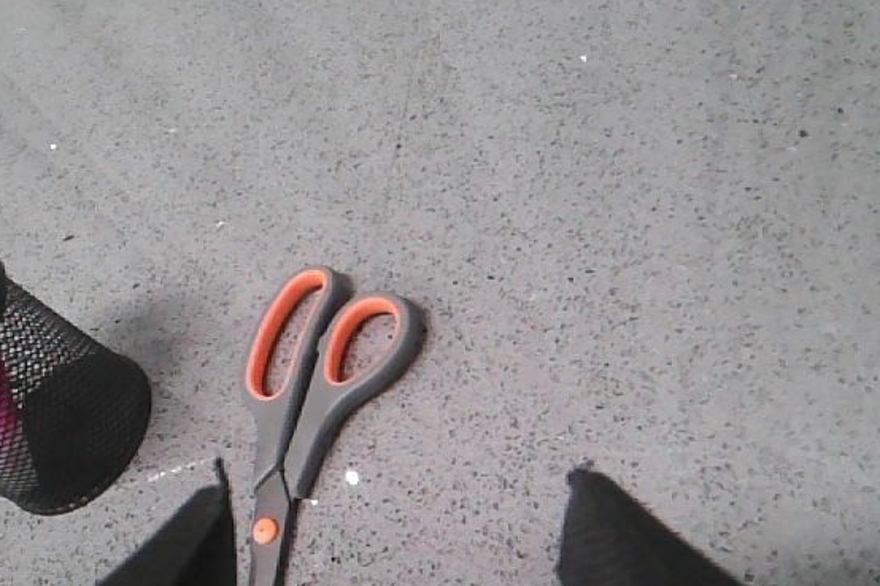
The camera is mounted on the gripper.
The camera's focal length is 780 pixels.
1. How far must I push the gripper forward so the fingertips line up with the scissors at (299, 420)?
About 18.8 centimeters along the axis.
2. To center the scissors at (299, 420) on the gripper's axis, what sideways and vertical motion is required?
It's 4.1 centimeters to the left and 7.8 centimeters down.
